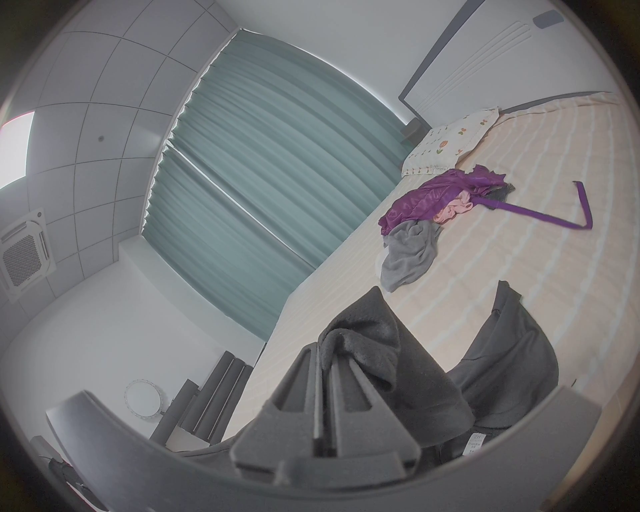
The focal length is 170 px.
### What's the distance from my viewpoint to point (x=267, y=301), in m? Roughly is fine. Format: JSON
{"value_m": 2.19}

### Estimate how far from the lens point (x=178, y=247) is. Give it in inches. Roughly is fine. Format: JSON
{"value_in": 82}

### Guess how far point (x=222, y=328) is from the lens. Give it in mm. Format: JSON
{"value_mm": 2252}

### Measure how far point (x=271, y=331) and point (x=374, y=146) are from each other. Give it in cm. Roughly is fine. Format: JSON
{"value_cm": 267}

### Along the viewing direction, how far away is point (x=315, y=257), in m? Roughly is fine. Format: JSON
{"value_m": 1.87}

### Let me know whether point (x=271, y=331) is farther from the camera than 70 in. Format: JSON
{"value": true}

